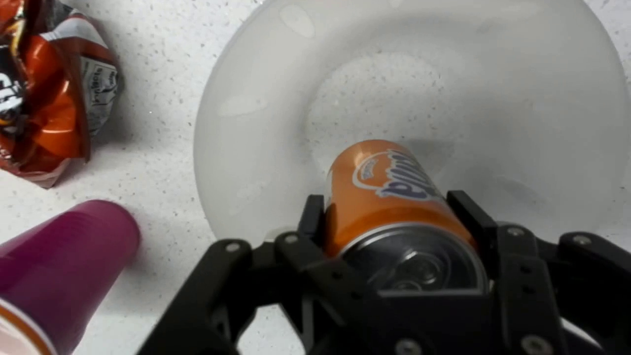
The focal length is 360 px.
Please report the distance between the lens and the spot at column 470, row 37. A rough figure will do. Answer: roughly 9 in
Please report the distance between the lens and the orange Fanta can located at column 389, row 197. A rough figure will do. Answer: roughly 5 in
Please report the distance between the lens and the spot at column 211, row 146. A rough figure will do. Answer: roughly 7 in
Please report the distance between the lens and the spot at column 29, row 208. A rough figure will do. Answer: roughly 12 in
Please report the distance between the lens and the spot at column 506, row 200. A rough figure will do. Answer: roughly 9 in
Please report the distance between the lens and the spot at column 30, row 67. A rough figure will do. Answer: roughly 7 in
